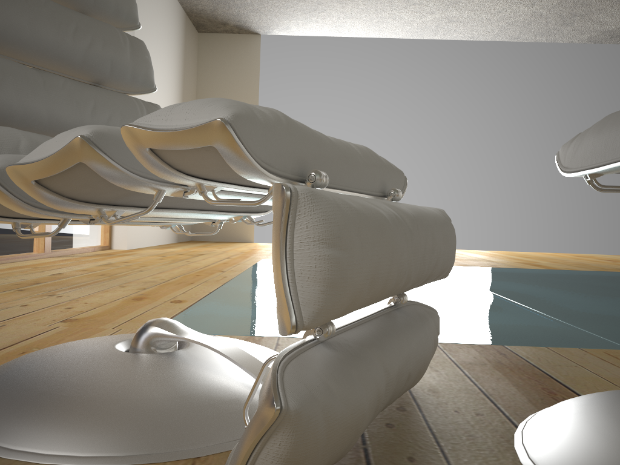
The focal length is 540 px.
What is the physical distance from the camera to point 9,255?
287 cm

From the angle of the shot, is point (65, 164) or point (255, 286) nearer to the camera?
point (65, 164)

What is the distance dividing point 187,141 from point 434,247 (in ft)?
1.22

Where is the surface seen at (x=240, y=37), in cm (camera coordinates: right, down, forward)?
(-82, -211, 631)

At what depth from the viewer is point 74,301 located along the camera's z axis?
165cm

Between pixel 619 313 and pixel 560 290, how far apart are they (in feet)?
2.06

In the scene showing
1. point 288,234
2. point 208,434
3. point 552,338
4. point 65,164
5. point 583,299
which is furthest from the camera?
point 583,299

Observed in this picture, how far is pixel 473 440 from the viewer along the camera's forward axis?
2.22 feet

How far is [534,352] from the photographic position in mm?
1171

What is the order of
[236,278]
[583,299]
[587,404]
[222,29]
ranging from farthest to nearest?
[222,29] → [236,278] → [583,299] → [587,404]

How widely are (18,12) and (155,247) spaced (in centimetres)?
385

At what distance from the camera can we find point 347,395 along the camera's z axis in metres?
0.52

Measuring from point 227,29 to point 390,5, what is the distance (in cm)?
193

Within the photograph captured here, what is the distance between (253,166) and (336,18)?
5651 mm

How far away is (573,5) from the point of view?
5.21 m

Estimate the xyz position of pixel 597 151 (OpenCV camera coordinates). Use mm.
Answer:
(379, -85, 708)

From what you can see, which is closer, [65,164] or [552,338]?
[65,164]

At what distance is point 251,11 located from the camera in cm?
562

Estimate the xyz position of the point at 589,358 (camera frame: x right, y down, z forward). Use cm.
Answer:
(59, 30, 113)

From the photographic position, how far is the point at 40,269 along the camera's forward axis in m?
2.56

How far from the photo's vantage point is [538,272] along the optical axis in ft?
11.0

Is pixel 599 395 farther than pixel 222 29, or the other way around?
pixel 222 29

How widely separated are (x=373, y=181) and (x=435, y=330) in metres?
0.27
